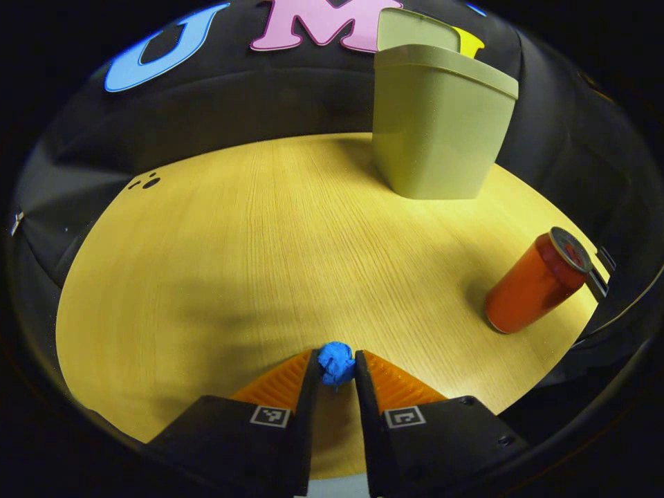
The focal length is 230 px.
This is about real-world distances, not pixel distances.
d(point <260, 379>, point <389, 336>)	11.4 cm
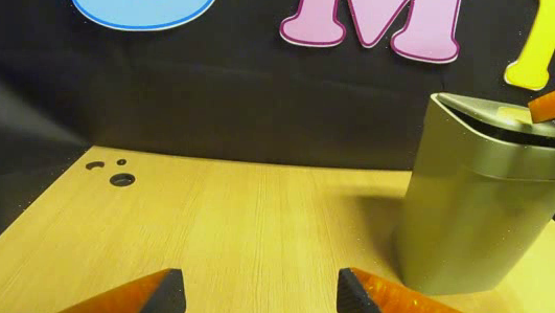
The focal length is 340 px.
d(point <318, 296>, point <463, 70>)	54.4 cm
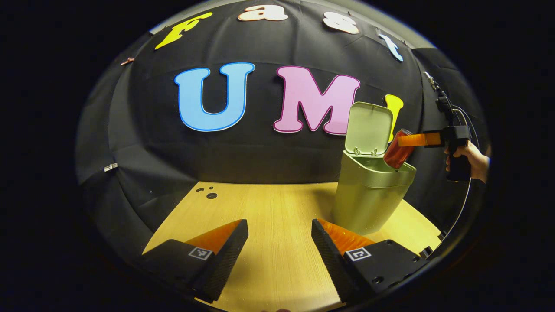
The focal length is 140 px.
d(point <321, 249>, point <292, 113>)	49.6 cm
